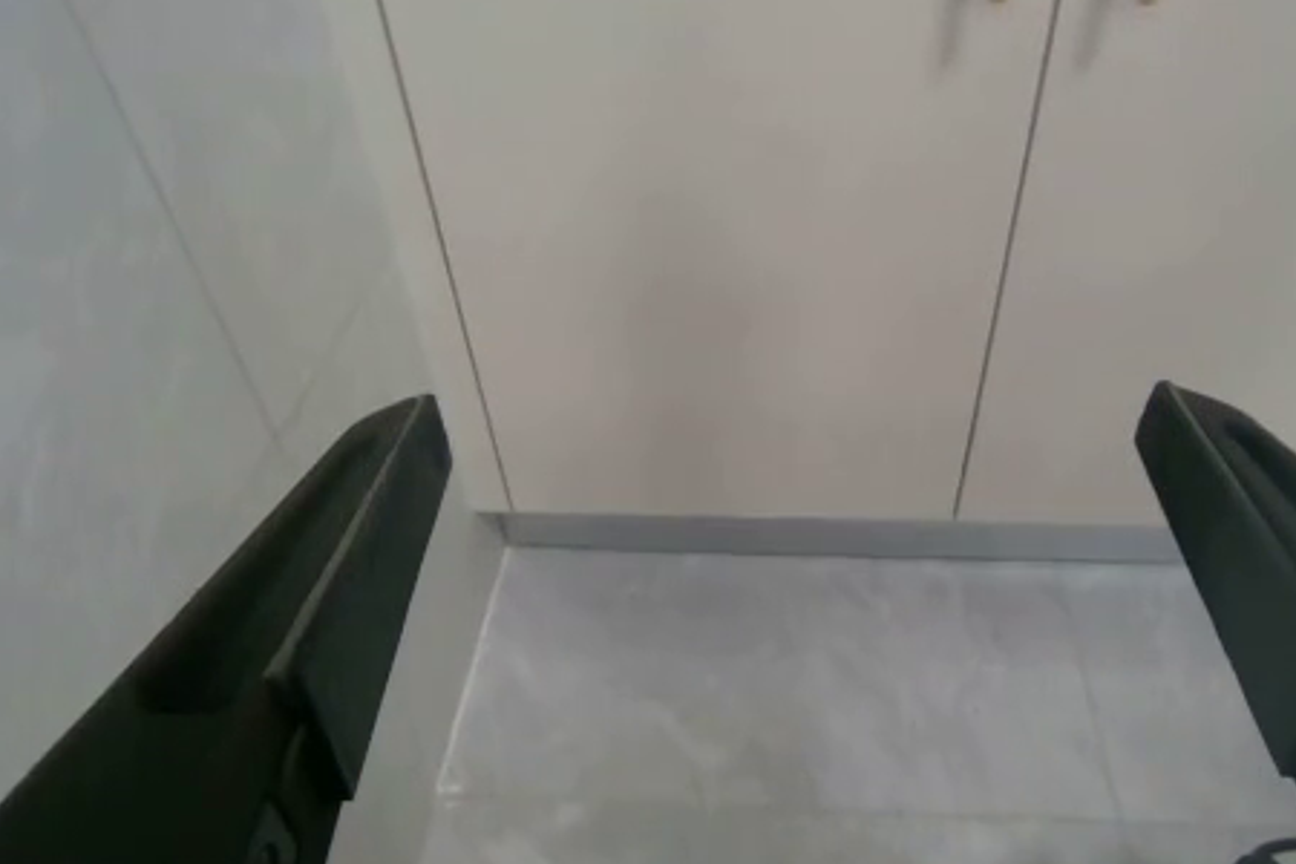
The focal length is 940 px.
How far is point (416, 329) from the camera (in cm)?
66.8
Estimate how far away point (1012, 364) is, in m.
0.687
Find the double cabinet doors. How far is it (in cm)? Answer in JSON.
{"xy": [764, 194], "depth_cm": 59.5}
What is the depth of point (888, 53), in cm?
53.3
